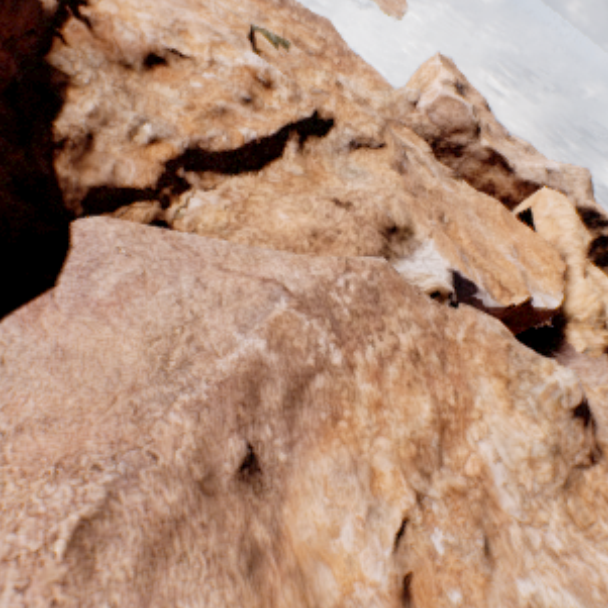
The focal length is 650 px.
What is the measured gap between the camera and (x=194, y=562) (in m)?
16.5

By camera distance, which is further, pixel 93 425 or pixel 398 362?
pixel 398 362

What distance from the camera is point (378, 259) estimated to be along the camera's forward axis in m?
30.0

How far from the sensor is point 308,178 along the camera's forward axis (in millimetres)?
37905

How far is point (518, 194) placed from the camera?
64.7 metres

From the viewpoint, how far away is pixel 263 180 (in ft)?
118

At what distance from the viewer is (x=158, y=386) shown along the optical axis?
66.2ft

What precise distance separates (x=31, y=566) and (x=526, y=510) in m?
19.4

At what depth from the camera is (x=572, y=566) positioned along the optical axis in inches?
1002

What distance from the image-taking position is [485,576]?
2313 cm

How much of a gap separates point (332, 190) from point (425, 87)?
127 ft

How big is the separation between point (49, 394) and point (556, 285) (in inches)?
1587

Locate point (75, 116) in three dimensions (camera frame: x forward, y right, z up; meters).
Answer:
(27.97, -9.77, 8.27)

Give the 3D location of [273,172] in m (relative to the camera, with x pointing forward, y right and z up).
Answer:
(36.61, -1.61, 7.69)

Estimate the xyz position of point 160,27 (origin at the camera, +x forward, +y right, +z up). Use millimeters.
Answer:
(37203, -8341, 16459)

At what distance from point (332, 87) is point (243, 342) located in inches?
1112

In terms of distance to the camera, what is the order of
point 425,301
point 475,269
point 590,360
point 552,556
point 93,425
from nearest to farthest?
1. point 93,425
2. point 552,556
3. point 425,301
4. point 475,269
5. point 590,360

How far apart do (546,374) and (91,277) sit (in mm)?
21150

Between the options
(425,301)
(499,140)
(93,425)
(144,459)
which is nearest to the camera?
(144,459)

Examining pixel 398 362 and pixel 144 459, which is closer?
pixel 144 459

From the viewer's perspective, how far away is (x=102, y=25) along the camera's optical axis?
3377cm

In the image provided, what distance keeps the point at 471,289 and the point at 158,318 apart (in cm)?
2009

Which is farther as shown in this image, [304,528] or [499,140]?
[499,140]
